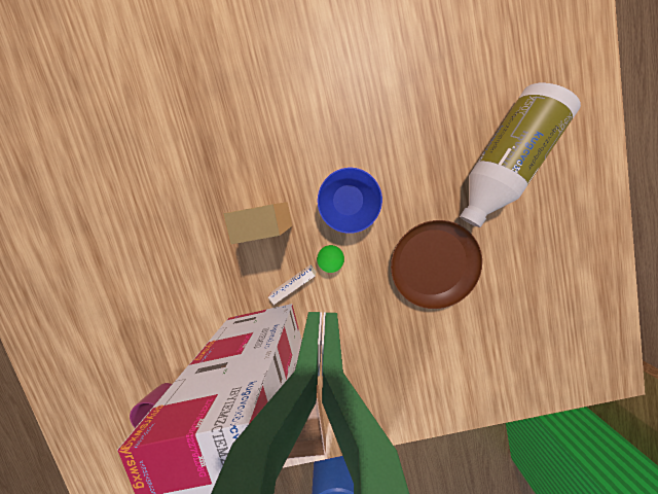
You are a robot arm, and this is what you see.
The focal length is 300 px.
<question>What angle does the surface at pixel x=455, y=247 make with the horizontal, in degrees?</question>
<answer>1</answer>
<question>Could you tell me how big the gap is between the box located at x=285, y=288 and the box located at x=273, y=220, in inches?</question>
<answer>2.5</answer>
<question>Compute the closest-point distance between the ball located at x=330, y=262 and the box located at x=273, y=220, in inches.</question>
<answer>2.1</answer>
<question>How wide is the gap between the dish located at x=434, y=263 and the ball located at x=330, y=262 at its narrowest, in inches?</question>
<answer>2.6</answer>
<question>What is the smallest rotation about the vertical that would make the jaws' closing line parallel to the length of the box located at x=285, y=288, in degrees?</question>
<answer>37</answer>
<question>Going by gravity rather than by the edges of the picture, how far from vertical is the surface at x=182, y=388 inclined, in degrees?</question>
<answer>0</answer>
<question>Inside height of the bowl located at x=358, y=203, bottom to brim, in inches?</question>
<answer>1.5</answer>
